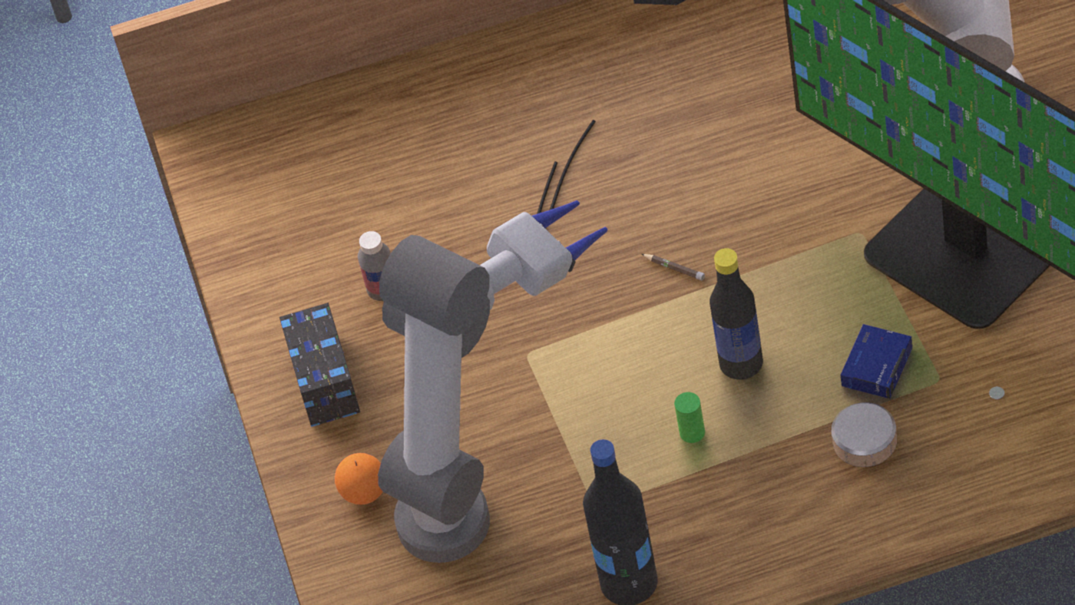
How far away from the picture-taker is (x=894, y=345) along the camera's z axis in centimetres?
518.0

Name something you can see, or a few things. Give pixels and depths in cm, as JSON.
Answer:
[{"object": "coin", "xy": [997, 393], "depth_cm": 514.2}, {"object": "can", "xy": [864, 434], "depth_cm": 508.9}]

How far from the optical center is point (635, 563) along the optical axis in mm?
4947

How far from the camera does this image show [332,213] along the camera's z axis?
548.0 centimetres

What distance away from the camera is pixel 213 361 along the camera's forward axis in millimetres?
6171

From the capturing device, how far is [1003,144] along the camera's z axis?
196.41 inches

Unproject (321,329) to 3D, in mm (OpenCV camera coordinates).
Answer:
(-294, 37, 5257)

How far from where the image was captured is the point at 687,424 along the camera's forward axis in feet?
16.82

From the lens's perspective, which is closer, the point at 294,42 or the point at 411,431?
the point at 411,431

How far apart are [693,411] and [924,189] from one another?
44.8 centimetres

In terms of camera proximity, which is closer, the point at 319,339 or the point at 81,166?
the point at 319,339

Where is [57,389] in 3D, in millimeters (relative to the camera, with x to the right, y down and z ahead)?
(-765, 139, 6177)

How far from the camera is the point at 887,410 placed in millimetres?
5113

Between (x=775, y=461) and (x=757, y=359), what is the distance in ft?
0.50

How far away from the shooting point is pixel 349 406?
17.208 feet

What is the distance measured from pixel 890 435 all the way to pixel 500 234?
0.58 meters

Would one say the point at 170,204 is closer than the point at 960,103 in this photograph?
No

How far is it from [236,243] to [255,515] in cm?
65.5
